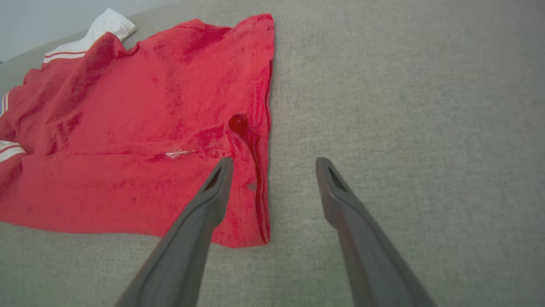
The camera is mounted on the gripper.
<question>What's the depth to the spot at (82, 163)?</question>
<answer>I'd say 20 cm.</answer>
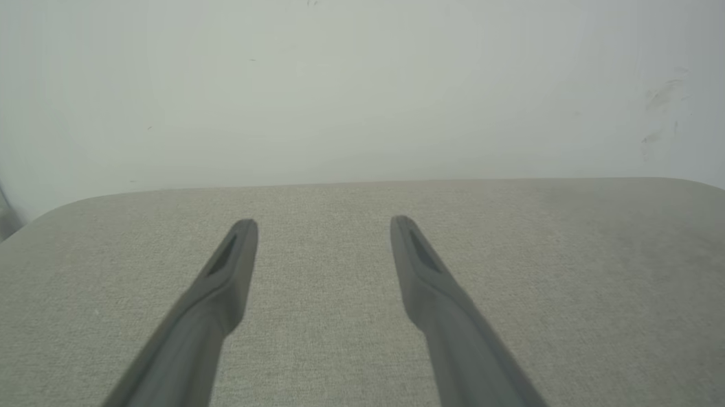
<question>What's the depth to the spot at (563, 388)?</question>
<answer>I'd say 24 cm.</answer>
